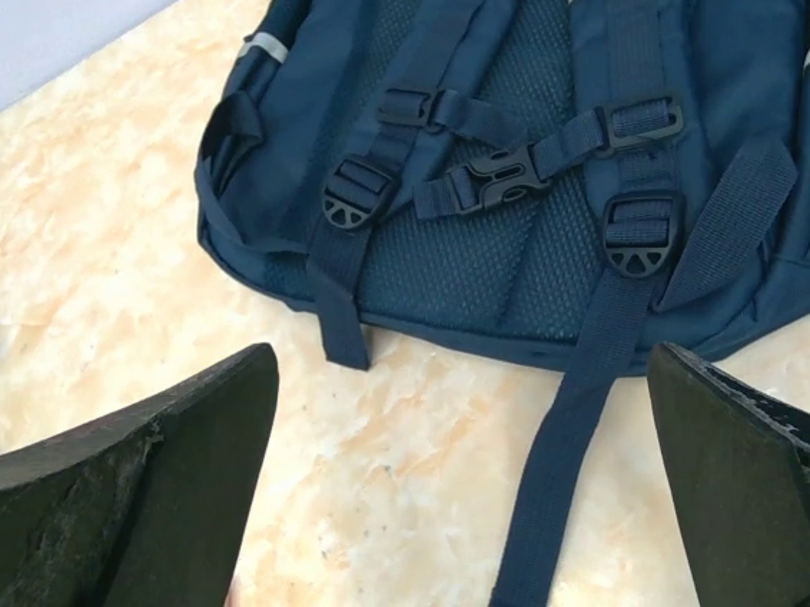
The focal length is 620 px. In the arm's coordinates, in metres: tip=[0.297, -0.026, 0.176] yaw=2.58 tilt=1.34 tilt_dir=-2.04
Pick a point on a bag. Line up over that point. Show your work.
Bag: pixel (551, 166)
Going straight down, the gripper lands at: (575, 448)
Gap right in the picture ≈ 0.004 m
Gap up in the picture ≈ 0.122 m
Picture right, in the arm's axes = (cos(yaw), sin(yaw)) = (cos(2.58), sin(2.58)) = (-0.846, 0.533)
Picture up, in the arm's axes = (-sin(yaw), cos(yaw)) = (-0.533, -0.846)
Move = gap right · picture right + gap up · picture up = 0.004 · (-0.846, 0.533) + 0.122 · (-0.533, -0.846) = (-0.068, -0.101) m
Target = tip + move = (0.297, -0.026) + (-0.068, -0.101) = (0.229, -0.127) m
Distance to move = √((-0.068)² + (-0.101)²) = 0.122 m
Lined up already (within 0.02 m)? 0.122 ≥ 0.02, so no
